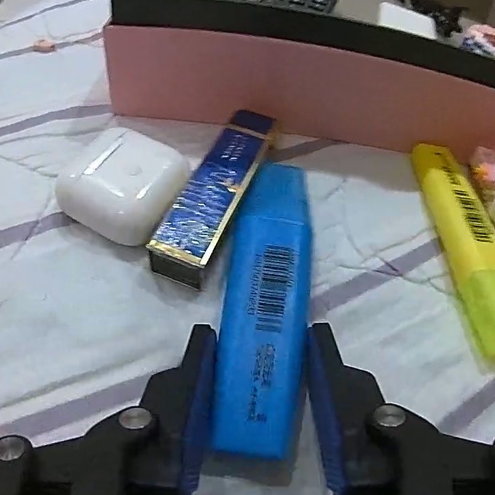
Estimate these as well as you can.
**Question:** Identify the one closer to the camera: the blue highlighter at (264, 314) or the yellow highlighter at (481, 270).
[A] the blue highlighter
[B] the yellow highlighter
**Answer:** [A]

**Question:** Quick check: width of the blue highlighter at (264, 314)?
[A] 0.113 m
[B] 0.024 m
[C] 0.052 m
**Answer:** [B]

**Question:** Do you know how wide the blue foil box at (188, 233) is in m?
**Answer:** 0.019 m

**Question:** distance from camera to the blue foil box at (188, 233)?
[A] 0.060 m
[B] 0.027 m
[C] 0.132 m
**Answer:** [C]

